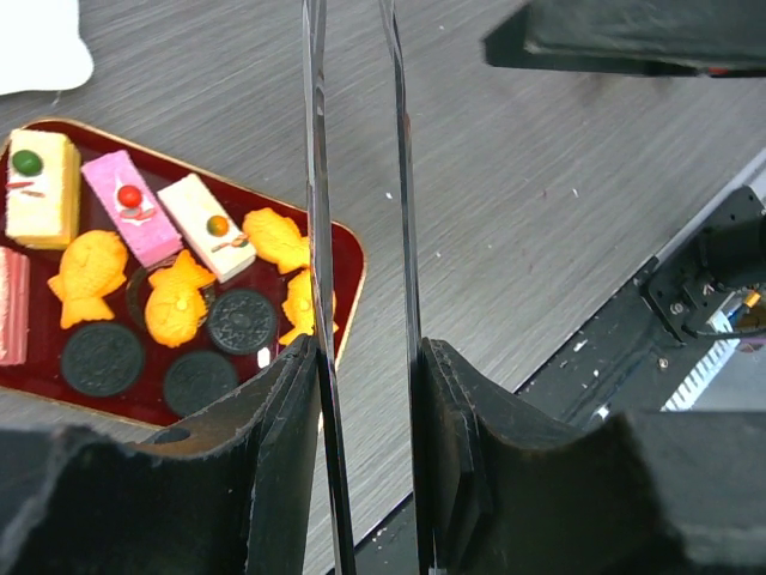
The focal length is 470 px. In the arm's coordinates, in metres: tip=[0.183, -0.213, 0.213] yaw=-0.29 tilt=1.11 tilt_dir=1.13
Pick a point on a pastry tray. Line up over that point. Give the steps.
Pastry tray: at (346, 258)
Going straight down, the gripper lands at: (293, 372)
Offset right in the image: about 0.034 m
Offset up in the image: about 0.082 m
Image right, in the arm's axes = (cos(yaw), sin(yaw)) = (cos(-0.29), sin(-0.29)) = (0.958, -0.286)
Image up, in the arm's axes = (-sin(yaw), cos(yaw)) = (0.286, 0.958)
Move = offset right * image right + offset up * image up = 0.034 * (0.958, -0.286) + 0.082 * (0.286, 0.958) = (0.056, 0.069) m
New position = tip + move = (0.183, -0.213) + (0.056, 0.069) = (0.239, -0.144) m
Length of the move = sqrt(0.056^2 + 0.069^2) = 0.089 m
Lined up already (within 0.02 m)? 0.089 >= 0.02, so no
